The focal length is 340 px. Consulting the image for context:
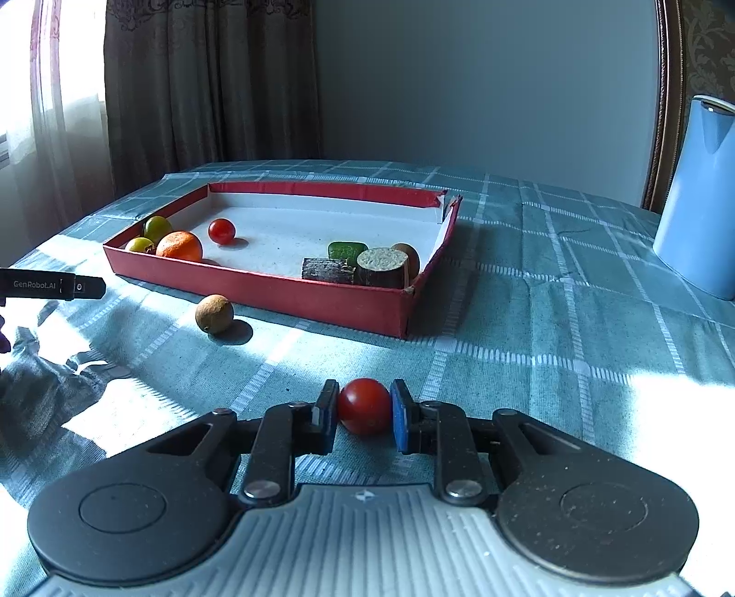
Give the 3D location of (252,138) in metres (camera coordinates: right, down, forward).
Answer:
(-0.373, -0.562, 1.008)

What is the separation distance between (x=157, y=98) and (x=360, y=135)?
754 millimetres

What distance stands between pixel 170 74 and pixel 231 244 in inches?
33.41

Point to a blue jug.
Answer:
[696, 198]

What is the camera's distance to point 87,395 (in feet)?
0.505

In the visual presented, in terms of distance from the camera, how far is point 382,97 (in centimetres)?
106.5

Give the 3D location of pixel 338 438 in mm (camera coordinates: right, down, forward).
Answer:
(-11, 54, 134)

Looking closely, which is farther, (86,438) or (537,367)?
(537,367)

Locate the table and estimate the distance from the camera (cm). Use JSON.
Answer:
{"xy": [551, 322], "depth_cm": 21.1}

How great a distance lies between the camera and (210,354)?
197 mm

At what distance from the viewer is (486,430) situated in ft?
0.283

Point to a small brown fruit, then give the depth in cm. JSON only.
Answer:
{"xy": [214, 313], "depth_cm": 20.3}

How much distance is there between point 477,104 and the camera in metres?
0.908

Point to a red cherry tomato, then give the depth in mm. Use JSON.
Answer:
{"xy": [222, 231], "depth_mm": 308}

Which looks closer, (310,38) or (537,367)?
(537,367)

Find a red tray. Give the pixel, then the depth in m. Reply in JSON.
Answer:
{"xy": [294, 292], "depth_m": 0.209}

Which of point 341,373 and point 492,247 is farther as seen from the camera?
point 492,247

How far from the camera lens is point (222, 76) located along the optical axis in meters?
0.850

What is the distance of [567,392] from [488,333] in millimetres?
65

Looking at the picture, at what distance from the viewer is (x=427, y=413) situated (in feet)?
0.325

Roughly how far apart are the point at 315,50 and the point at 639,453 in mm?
1493

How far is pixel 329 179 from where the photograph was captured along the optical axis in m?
0.497
